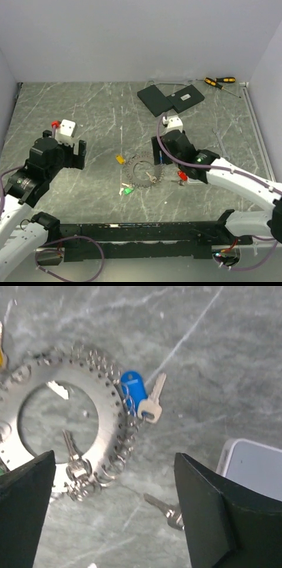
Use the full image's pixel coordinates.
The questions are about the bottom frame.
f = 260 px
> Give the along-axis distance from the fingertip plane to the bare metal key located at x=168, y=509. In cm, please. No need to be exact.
2 cm or so.
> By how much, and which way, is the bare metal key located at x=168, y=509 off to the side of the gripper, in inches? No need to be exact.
2 in to the right, roughly.
